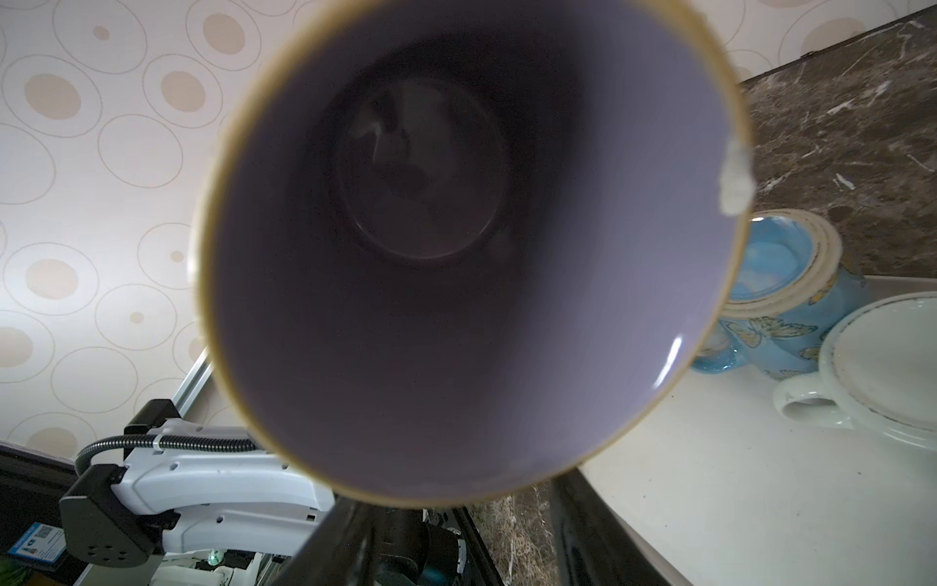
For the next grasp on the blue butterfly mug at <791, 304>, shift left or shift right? Right
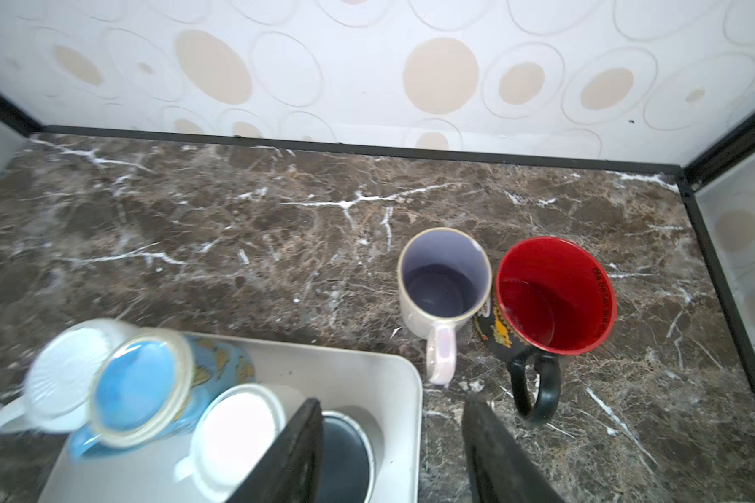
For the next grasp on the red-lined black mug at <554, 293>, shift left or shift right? Right
